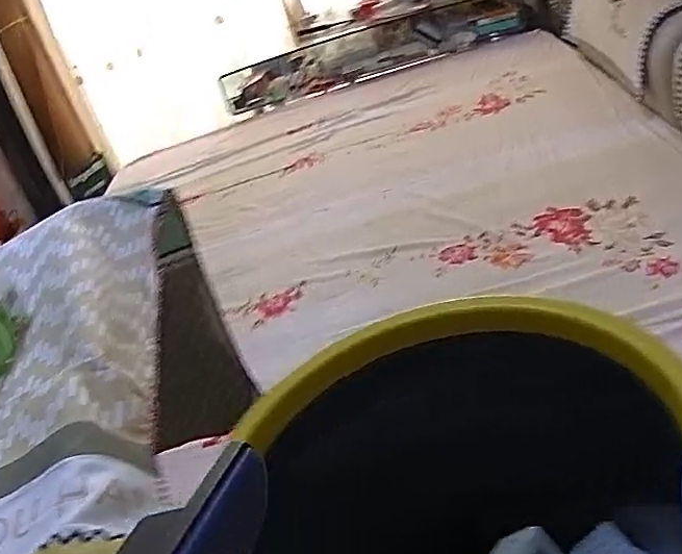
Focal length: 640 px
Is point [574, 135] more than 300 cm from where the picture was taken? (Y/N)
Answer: N
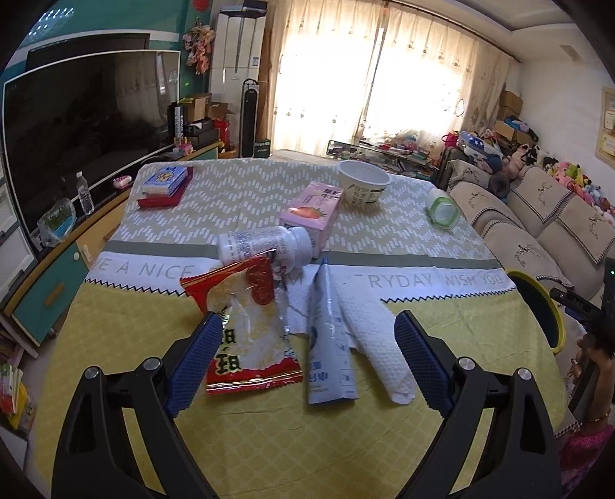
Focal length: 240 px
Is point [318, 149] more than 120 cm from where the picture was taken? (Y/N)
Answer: Y
